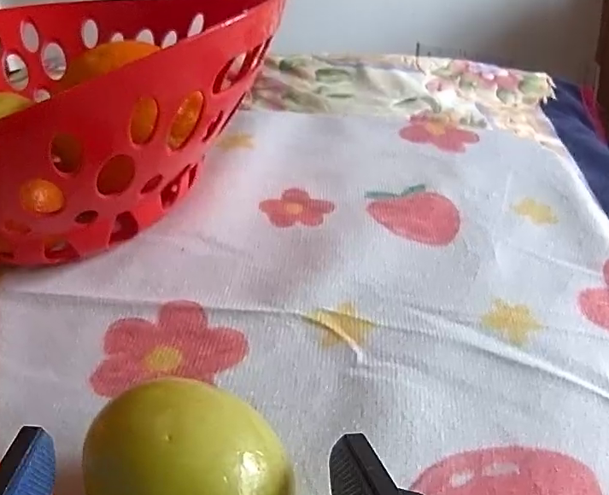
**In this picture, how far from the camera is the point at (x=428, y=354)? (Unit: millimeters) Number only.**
188

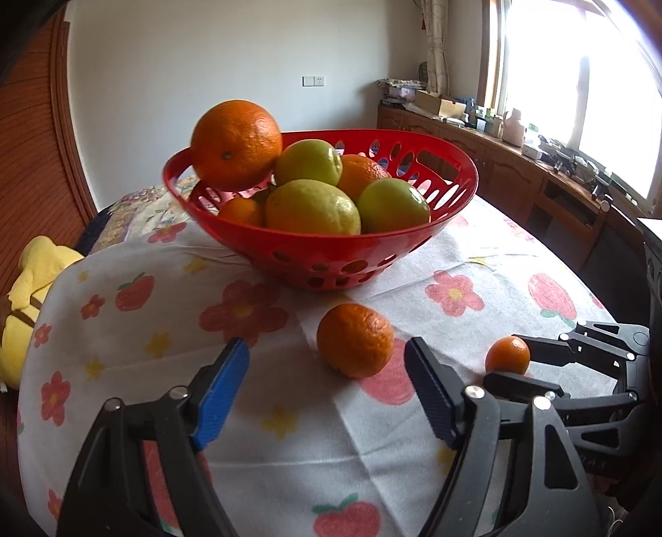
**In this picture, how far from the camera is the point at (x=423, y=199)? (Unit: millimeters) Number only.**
169

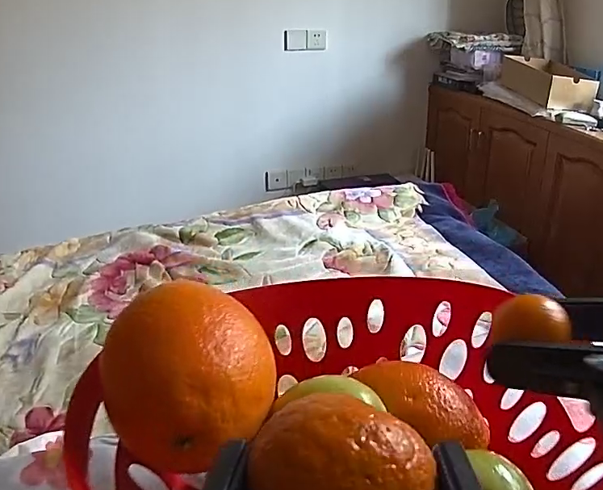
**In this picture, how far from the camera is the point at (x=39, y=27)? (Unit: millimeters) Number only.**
1562

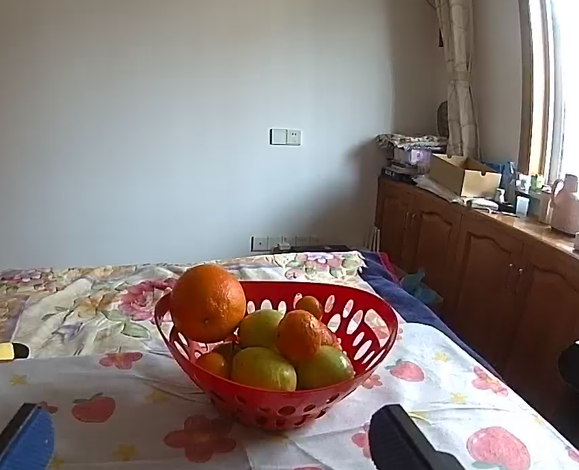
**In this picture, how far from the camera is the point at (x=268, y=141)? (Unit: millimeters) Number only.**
2231

